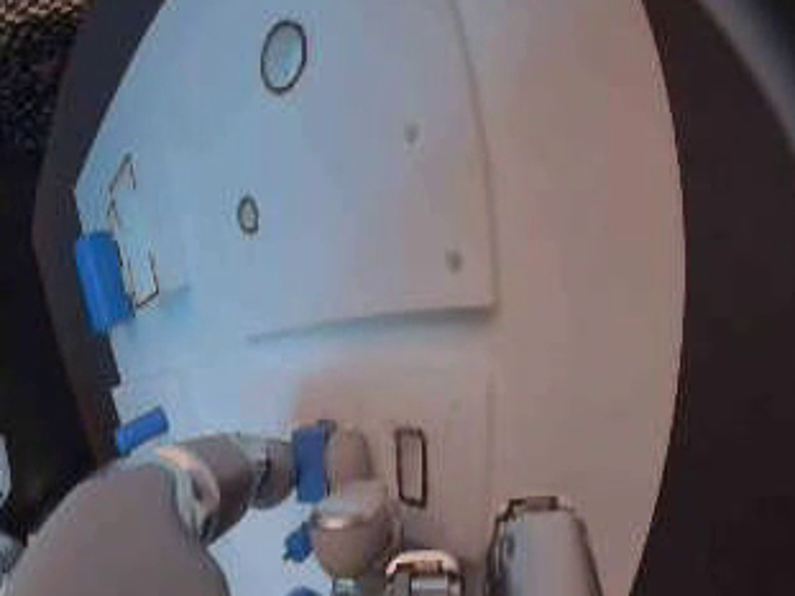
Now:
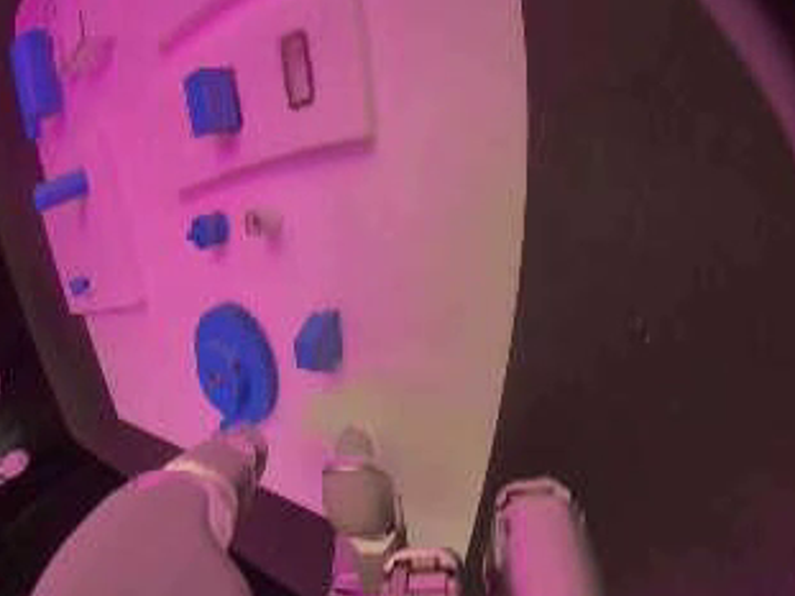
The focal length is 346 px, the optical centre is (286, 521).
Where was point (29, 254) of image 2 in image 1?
[97, 414]
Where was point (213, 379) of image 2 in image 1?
out of view
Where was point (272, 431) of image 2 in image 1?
out of view
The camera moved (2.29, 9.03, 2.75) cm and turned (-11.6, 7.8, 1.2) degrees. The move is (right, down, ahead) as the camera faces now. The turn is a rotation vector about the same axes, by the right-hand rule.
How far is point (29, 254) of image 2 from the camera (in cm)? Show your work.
Match in image 1: (97, 414)
Lens distortion: too large to triangulate
Depth by eye ≈ 33.2 cm
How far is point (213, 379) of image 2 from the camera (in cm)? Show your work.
Match in image 1: out of view, so can't triangulate
Depth by eye ≈ 19.2 cm
